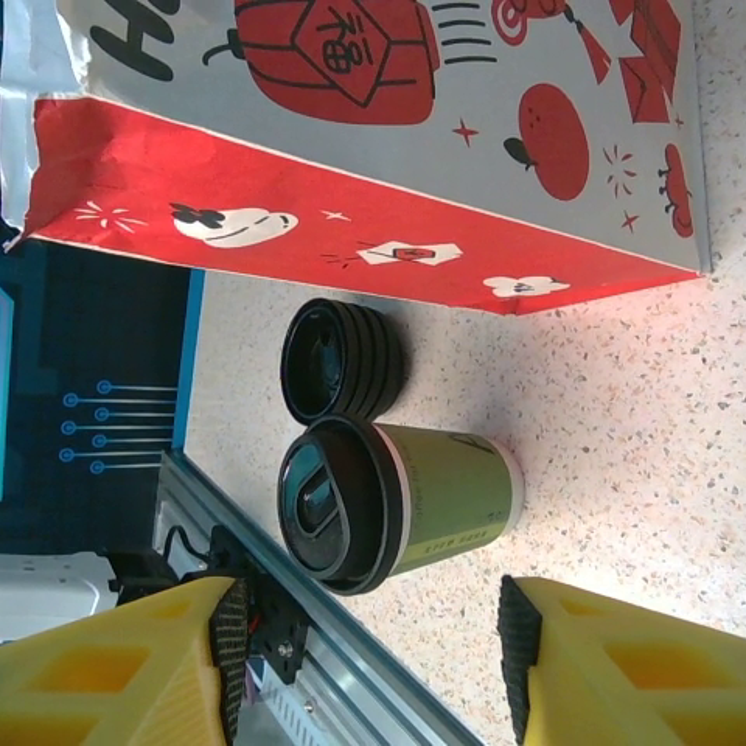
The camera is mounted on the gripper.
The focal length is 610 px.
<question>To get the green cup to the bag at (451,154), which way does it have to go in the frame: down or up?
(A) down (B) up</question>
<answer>(B) up</answer>
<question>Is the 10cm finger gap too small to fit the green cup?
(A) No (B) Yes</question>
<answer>(A) No</answer>
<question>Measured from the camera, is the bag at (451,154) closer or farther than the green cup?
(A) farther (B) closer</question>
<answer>(B) closer</answer>
